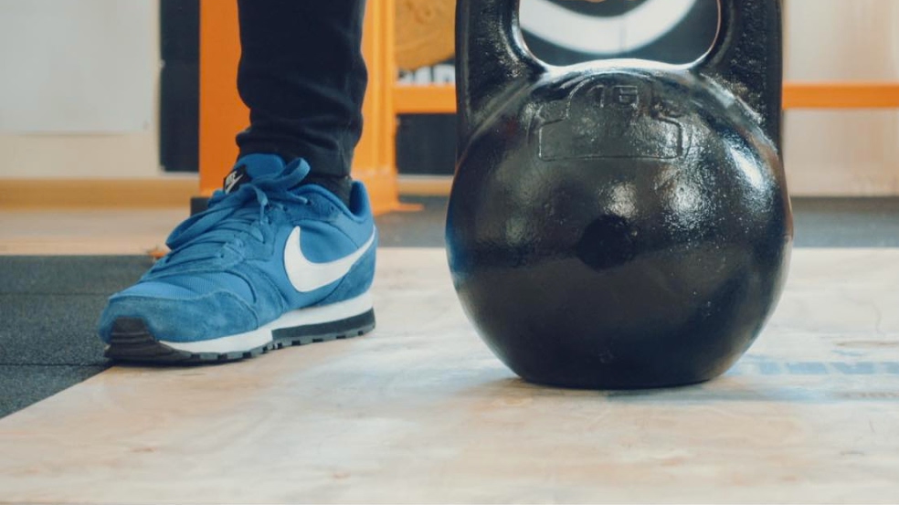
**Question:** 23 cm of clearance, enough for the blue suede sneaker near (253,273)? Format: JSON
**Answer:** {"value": true}

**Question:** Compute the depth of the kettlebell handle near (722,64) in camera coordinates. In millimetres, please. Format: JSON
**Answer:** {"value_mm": 1015}

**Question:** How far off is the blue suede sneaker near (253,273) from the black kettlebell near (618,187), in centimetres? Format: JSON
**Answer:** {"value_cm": 28}

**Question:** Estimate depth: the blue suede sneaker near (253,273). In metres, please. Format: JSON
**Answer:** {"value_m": 1.11}

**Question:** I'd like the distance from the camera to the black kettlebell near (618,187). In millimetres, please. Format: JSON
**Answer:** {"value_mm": 945}

